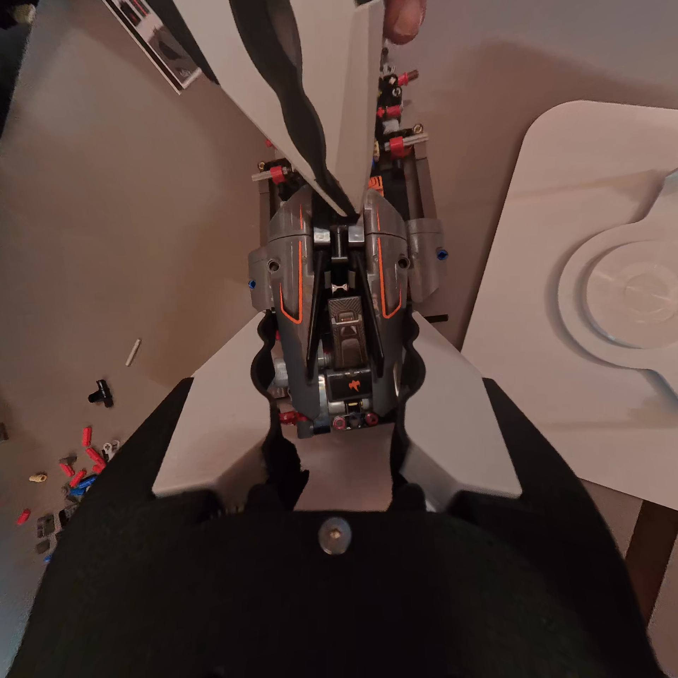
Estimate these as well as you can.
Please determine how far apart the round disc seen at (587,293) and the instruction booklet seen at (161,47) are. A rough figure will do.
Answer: 15 inches
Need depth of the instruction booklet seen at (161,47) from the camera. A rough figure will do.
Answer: 10 inches
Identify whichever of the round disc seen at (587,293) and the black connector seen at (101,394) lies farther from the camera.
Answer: the black connector
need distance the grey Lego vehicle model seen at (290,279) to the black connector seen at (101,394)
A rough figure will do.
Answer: 8 inches
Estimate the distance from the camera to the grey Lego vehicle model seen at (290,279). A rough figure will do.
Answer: 5 inches
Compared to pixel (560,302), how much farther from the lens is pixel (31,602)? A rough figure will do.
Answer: 3 inches
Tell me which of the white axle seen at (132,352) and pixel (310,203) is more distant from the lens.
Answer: the white axle seen at (132,352)
